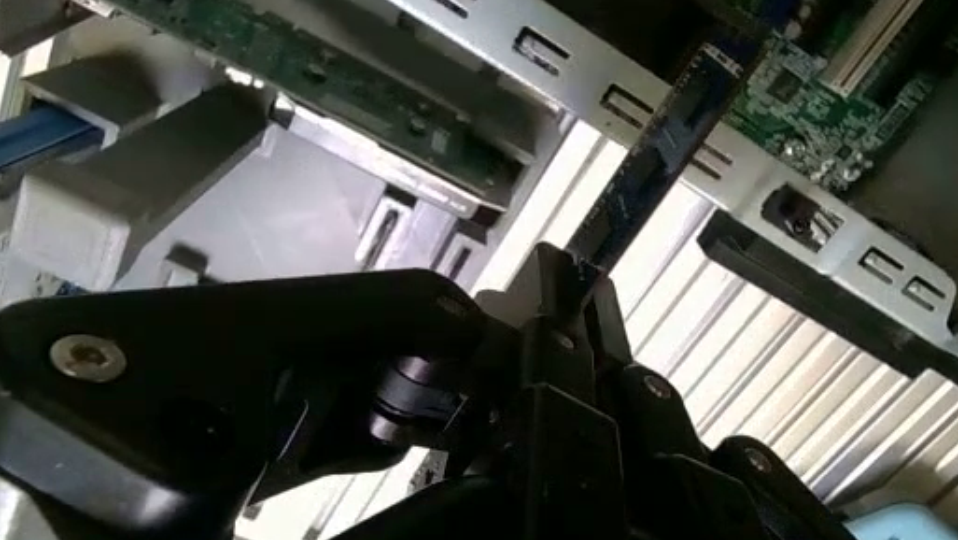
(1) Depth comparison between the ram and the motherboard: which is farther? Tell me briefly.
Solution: The motherboard.
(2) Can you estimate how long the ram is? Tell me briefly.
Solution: About 5.3 centimeters, I think.
